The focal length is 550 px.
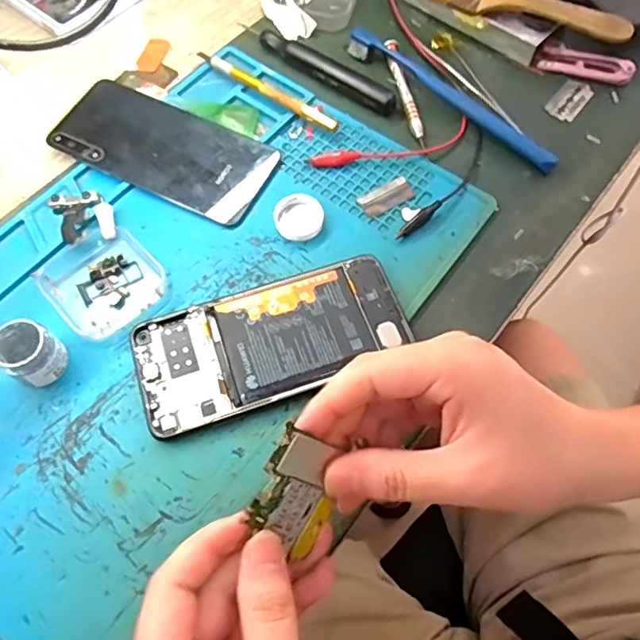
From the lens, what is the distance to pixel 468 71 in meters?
0.421

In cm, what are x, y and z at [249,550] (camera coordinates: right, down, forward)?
(-2.9, 9.5, 22.5)

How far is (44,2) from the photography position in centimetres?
45.6

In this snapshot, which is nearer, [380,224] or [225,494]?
[225,494]

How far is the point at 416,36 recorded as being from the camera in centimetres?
44.8

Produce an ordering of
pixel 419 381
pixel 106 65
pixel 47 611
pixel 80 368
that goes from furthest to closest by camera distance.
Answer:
pixel 106 65
pixel 80 368
pixel 47 611
pixel 419 381

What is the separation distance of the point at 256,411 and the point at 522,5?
14.29 inches

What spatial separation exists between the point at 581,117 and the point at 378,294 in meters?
0.225

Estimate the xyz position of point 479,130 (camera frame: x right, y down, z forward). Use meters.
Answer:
(0.116, -0.138, 0.397)

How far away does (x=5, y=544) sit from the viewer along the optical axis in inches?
10.96

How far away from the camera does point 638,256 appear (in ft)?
5.970

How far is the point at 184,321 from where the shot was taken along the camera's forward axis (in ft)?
1.075

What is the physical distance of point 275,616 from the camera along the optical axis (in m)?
0.211

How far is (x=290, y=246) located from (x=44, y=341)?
6.10 inches

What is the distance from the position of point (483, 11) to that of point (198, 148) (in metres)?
0.245

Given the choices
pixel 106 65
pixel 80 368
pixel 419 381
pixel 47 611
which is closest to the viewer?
pixel 419 381

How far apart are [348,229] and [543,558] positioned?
0.362 metres

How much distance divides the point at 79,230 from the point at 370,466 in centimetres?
24.5

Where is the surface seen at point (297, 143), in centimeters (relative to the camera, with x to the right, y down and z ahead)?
(-1.6, -12.8, 39.5)

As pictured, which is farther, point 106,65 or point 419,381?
point 106,65

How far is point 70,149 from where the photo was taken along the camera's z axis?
1.242 ft

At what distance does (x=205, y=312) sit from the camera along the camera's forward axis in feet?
1.074

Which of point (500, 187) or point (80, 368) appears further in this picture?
point (500, 187)
